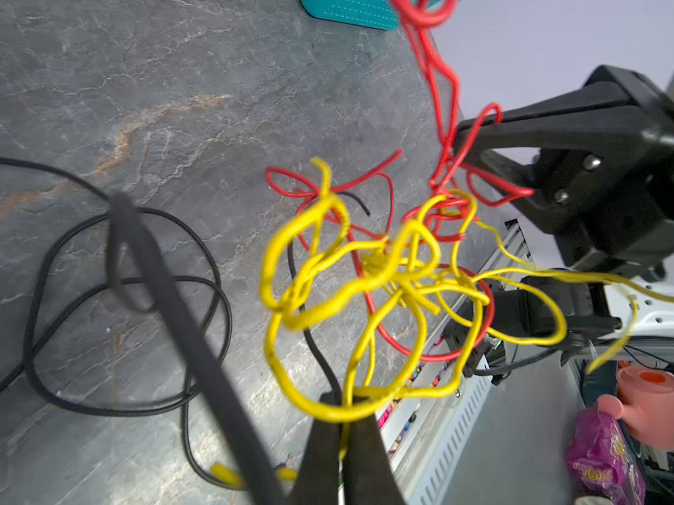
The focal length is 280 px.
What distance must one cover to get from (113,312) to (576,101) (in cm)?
27.9

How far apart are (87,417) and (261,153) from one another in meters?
0.21

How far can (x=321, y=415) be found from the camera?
8.0cm

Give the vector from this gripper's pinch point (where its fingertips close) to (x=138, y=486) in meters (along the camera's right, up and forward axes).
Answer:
(-0.112, -0.074, 0.068)

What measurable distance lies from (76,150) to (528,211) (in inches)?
10.89

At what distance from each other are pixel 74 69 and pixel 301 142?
0.565 feet

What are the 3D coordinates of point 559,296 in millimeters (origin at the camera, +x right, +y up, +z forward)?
(259, -47, 331)

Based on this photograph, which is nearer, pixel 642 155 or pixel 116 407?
pixel 642 155

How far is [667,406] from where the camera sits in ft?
1.88

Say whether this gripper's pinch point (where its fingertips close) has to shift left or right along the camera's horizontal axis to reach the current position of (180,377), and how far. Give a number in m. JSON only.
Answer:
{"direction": "left", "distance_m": 0.101}

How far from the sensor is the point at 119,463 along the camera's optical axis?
0.16 m

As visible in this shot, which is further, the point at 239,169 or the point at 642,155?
the point at 239,169

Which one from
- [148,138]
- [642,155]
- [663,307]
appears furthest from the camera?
[663,307]

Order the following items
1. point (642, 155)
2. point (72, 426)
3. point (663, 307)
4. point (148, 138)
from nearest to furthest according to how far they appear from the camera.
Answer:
point (642, 155) → point (72, 426) → point (148, 138) → point (663, 307)

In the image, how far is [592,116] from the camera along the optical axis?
0.14 metres

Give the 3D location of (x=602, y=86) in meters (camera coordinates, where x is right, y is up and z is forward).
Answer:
(0.140, 0.082, 0.148)

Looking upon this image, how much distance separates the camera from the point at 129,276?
17.9 cm

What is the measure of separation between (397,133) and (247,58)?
221 mm

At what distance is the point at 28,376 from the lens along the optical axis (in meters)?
0.14

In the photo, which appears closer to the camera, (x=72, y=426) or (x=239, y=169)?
(x=72, y=426)

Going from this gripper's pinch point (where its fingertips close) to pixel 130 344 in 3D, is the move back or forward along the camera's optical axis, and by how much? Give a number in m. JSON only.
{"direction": "forward", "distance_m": 0.078}

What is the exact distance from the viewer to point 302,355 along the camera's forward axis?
0.795ft

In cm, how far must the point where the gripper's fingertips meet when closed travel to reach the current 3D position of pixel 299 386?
15.3

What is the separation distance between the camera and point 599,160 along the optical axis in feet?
0.45

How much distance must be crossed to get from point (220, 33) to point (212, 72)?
4.3cm

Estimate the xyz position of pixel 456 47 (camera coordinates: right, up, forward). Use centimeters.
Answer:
(24.0, 38.6, 56.7)

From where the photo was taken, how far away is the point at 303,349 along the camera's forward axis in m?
0.24
